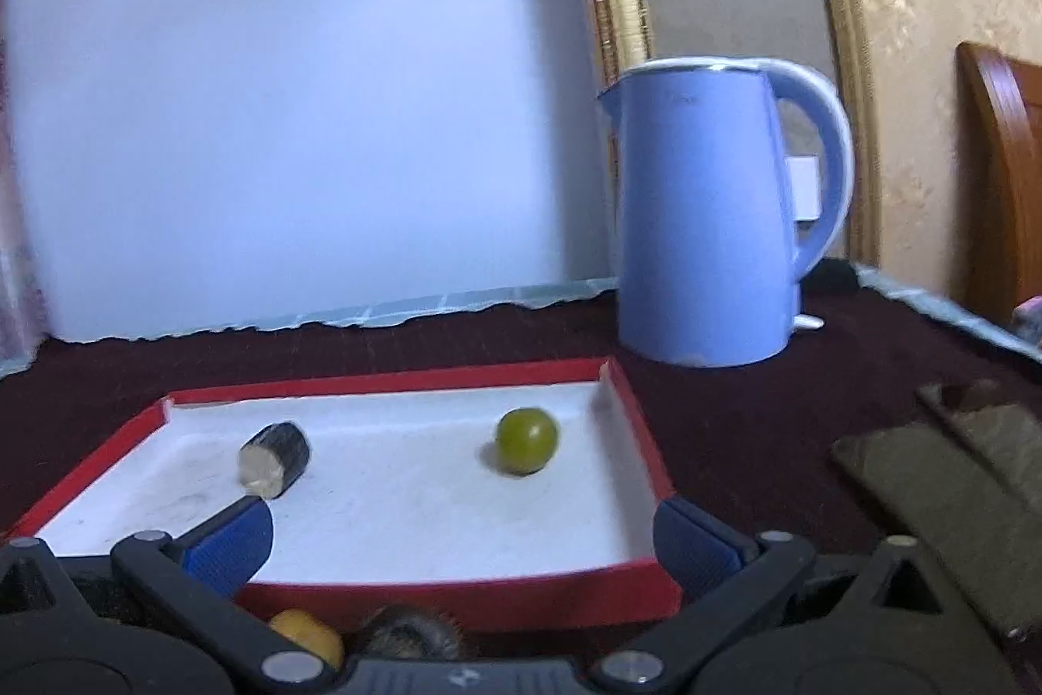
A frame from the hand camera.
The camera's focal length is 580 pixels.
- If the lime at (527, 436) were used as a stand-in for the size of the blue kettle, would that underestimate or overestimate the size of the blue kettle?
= underestimate
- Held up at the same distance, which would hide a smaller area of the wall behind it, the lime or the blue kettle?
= the lime
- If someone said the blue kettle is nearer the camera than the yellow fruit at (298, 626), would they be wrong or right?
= wrong
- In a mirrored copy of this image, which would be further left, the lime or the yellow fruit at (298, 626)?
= the lime
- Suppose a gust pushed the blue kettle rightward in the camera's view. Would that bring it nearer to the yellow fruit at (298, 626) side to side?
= no
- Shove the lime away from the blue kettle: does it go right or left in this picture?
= left
